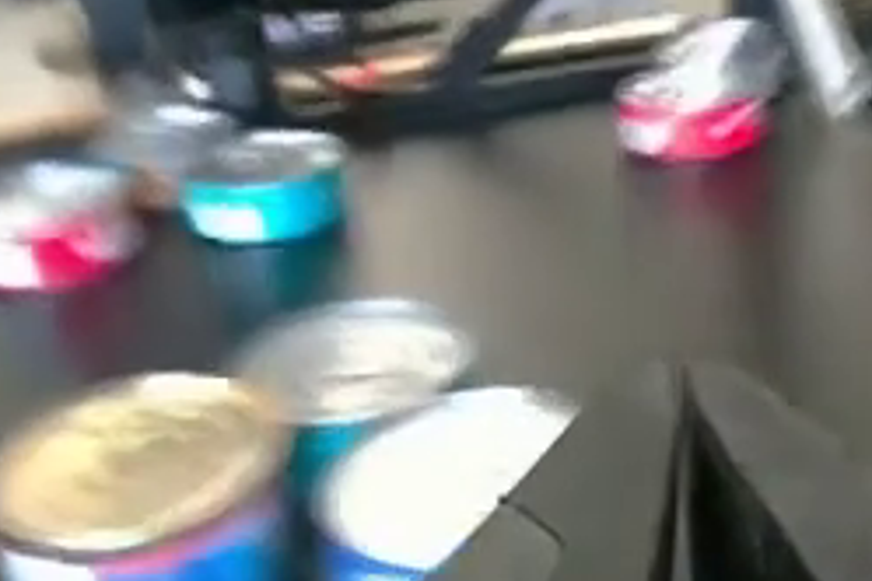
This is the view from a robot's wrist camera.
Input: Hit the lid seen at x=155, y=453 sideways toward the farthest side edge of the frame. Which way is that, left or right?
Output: right
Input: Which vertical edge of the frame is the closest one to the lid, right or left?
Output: left
